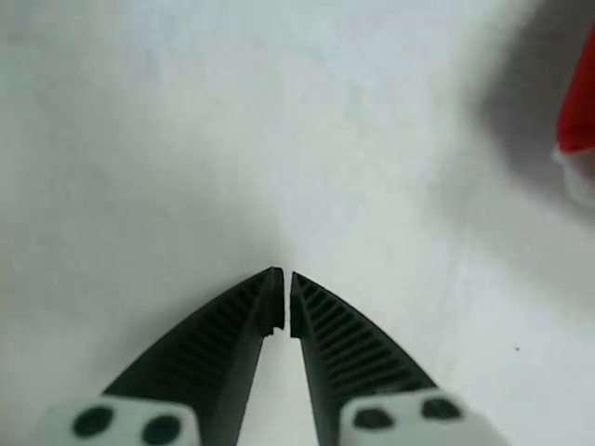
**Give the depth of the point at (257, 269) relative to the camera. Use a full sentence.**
The estimated depth of the point at (257, 269) from the camera is 146 millimetres.

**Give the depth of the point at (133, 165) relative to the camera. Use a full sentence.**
The estimated depth of the point at (133, 165) from the camera is 137 millimetres.

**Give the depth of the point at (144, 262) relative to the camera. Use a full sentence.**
The estimated depth of the point at (144, 262) from the camera is 140 millimetres.

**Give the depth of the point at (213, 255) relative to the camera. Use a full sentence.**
The estimated depth of the point at (213, 255) from the camera is 143 millimetres.

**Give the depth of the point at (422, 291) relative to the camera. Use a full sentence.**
The estimated depth of the point at (422, 291) from the camera is 156 millimetres.

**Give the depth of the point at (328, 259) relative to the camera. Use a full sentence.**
The estimated depth of the point at (328, 259) from the camera is 150 millimetres.

